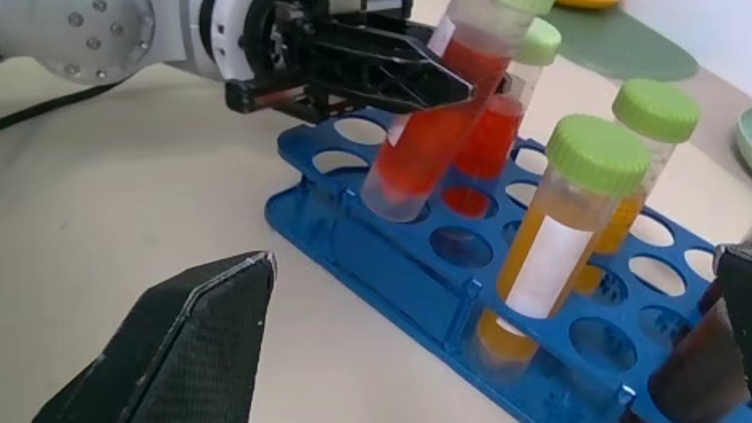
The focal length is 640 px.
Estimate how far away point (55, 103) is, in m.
0.330
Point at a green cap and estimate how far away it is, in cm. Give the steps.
Location: (593, 151)
Endpoints: (553, 132), (644, 177)
Size in the image = sqrt((644 - 553)^2 + (177 - 132)^2) = 102 px
True size: about 3.2 cm
Depth = focal length * true size / size in the image = 640 * 3.2 / 102 = 20.1 cm
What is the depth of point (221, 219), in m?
0.304
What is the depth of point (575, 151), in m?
0.203
